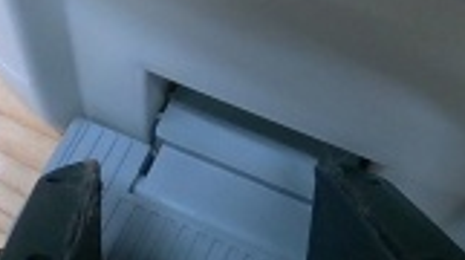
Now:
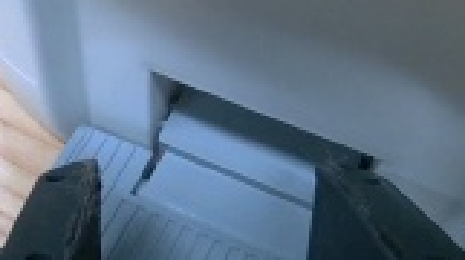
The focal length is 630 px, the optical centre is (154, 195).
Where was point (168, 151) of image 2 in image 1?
[166, 145]
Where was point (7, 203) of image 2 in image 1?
[3, 198]
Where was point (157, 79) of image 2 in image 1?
[152, 78]
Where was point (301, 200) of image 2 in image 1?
[303, 197]
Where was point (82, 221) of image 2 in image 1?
on the gripper
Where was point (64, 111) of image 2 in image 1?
[58, 105]
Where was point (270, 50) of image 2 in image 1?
[270, 62]
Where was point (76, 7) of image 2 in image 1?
[66, 9]
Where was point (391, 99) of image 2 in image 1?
[397, 115]
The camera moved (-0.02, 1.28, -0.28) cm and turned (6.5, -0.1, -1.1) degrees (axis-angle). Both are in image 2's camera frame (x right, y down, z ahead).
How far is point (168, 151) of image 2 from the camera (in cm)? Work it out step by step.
Match in image 1: (166, 145)
Lens distortion: small
With the camera's turn undone = (166, 145) rotated by (-6.5, 0.1, 1.1) degrees = (167, 217)
Shift in y = 217 - 151 = 66 px
Pixels from centre = 217 - 195 = 22 px
Depth = (focal length · move down - pixels from centre · move ahead) / shift = (630 · 1.28 - 22 · (-0.28)) / 66 = (806.4 - (-6.16)) / 66 = 812.56 / 66 = 12.3 cm
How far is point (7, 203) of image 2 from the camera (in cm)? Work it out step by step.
Match in image 1: (3, 198)
Lens distortion: small
With the camera's turn undone = (3, 198) rotated by (-6.5, 0.1, 1.1) degrees = (2, 267)
Shift in y = 267 - 203 = 64 px
Pixels from centre = 267 - 195 = 72 px
Depth = (focal length · move down - pixels from centre · move ahead) / shift = (630 · 1.28 - 72 · (-0.28)) / 64 = (806.4 - (-20.16)) / 64 = 826.56 / 64 = 12.9 cm
